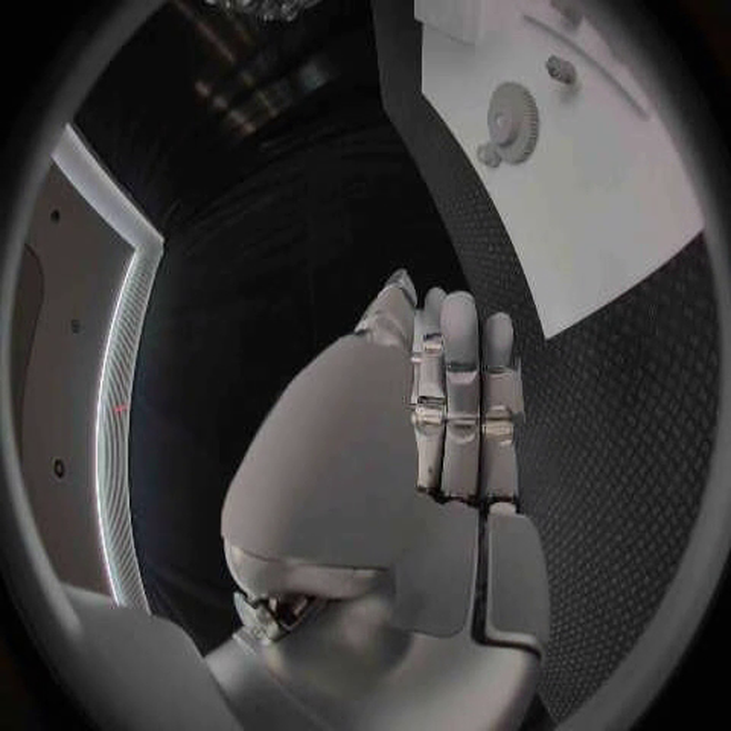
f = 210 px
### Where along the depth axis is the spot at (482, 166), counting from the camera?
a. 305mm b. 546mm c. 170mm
c

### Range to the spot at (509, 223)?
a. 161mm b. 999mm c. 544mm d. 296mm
a

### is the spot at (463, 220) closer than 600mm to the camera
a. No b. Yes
b

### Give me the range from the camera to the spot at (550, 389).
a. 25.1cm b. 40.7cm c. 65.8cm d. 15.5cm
d

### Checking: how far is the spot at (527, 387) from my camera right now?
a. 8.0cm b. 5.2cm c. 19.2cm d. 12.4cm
c

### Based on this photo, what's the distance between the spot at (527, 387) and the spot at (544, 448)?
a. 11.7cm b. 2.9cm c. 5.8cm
c

